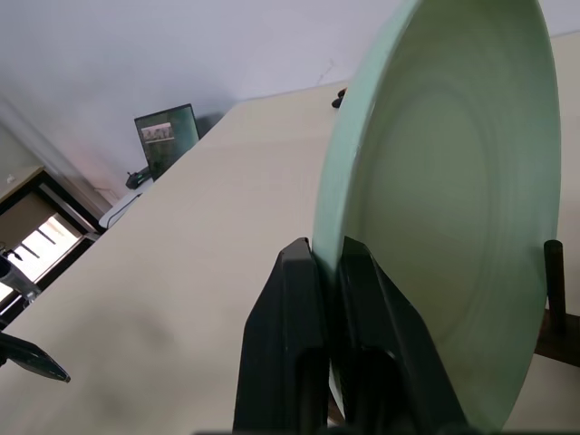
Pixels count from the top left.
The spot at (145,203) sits 70.0 cm from the camera.
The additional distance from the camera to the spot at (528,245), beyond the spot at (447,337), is 2.6 cm.
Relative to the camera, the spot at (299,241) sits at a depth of 8.4 cm.
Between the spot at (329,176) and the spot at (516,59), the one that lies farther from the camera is the spot at (516,59).
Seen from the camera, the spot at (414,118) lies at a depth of 13.1 cm.
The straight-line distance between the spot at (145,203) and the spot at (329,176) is 68.3 cm.
